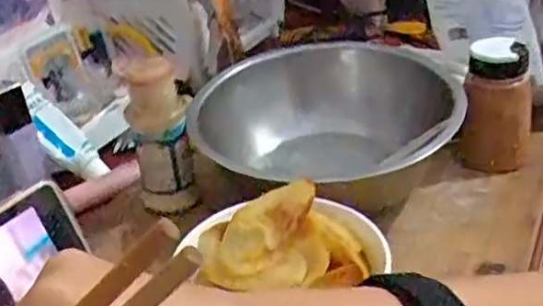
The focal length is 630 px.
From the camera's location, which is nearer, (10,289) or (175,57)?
(10,289)

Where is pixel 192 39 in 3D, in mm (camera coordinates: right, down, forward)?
(-99, -141, 791)

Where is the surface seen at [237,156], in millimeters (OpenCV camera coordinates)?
(-31, 3, 575)

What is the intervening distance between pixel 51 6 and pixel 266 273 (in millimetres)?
558

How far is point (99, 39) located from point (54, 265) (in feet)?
1.997

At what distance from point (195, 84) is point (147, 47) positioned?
0.267ft

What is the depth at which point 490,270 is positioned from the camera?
1.469ft

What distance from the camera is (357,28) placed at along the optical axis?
0.966 m

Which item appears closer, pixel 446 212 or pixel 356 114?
pixel 446 212

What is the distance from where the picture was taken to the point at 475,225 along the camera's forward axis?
485 mm

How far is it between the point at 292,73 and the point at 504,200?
213 mm

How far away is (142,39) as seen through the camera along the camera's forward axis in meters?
0.808

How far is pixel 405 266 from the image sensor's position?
0.455 metres

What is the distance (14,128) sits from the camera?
1.950ft

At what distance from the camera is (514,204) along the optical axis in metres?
0.507

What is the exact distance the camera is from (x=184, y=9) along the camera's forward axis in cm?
77.1

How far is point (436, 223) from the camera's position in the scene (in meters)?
0.489

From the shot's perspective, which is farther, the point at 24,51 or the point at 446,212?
the point at 24,51

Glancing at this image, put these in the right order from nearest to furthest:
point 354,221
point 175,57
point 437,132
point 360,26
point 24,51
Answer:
1. point 354,221
2. point 437,132
3. point 24,51
4. point 175,57
5. point 360,26

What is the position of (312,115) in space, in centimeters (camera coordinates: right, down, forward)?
(3.8, -3.5, 58.6)

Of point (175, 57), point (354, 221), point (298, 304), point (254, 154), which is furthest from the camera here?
point (175, 57)

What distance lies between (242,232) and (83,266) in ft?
0.492

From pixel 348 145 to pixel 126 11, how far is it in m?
0.367
